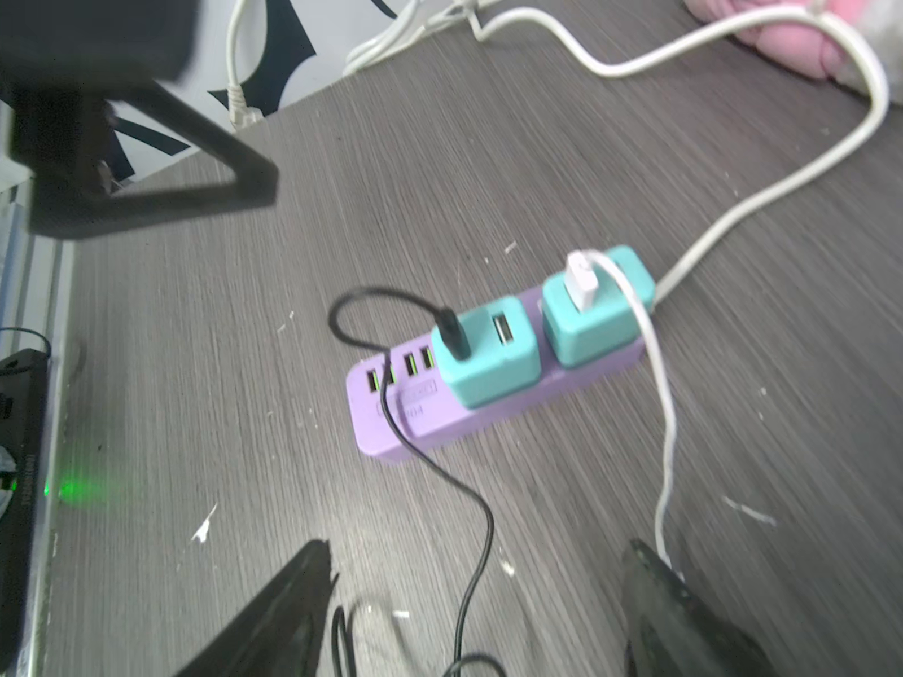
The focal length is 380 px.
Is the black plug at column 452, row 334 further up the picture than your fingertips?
yes

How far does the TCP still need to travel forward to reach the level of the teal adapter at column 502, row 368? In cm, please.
6.7 centimeters

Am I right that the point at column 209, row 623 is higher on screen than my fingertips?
no

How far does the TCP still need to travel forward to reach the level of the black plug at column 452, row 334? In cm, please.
6.2 centimeters

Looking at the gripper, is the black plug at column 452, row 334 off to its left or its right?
left

